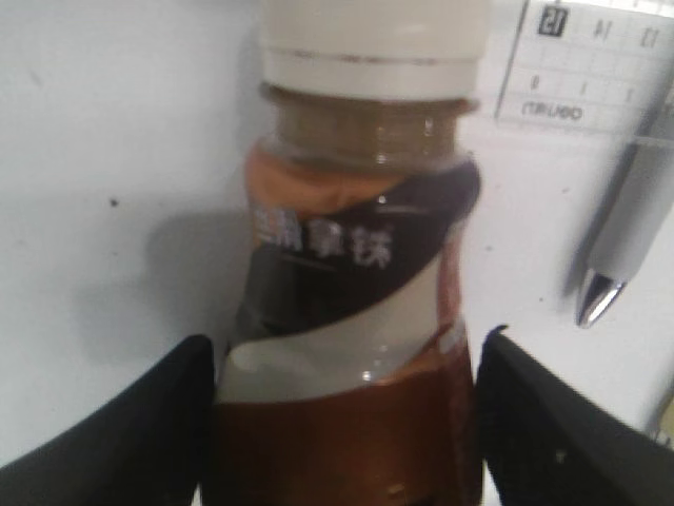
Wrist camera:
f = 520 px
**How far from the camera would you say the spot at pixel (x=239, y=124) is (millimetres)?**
103 millimetres.

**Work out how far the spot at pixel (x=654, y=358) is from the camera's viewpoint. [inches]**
5.8 inches.

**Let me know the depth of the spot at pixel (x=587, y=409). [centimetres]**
8.6 centimetres.

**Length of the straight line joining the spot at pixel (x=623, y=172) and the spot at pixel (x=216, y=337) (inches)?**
4.0 inches.

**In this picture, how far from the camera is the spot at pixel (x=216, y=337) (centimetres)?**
12.3 centimetres.

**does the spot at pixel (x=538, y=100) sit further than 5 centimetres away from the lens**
Yes.

